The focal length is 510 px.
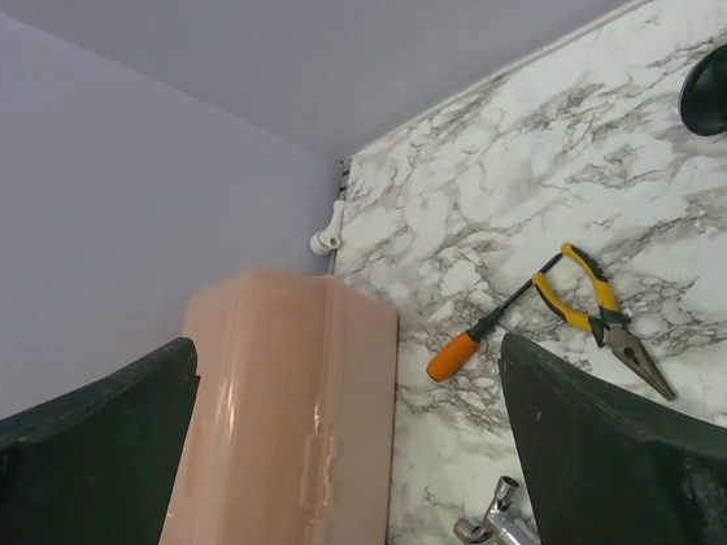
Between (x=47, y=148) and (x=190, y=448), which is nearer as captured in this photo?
(x=190, y=448)

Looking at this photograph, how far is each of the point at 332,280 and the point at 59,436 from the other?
495 mm

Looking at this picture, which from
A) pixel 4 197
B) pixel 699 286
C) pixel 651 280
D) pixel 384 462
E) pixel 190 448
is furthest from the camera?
pixel 4 197

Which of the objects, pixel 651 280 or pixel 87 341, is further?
pixel 87 341

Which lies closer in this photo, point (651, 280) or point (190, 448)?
point (651, 280)

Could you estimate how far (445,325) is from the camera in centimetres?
58.3

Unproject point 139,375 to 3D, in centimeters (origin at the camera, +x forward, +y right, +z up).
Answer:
(11.5, -5.1, -2.3)

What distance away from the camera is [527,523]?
1.416ft

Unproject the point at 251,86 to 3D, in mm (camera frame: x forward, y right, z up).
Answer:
(735, -161, 267)

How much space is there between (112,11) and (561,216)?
1.873 ft

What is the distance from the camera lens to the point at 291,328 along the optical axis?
0.536m

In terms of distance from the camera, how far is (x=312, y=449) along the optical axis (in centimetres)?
50.9

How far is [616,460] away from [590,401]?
1.3 centimetres

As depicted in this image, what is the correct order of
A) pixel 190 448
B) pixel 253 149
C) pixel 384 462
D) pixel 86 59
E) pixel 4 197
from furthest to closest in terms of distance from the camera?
pixel 253 149
pixel 86 59
pixel 4 197
pixel 384 462
pixel 190 448

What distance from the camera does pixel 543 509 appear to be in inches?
4.52

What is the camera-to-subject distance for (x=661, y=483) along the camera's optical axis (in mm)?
69

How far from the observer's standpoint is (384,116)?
2.522 feet

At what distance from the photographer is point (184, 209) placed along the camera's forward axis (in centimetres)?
74.8

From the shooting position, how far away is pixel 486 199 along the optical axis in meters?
0.589

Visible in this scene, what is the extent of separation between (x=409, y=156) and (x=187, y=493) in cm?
51.1

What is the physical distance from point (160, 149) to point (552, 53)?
1.758 ft

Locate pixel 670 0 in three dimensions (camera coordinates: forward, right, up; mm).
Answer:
(470, 285, 253)

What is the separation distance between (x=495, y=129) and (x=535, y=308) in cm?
23.5
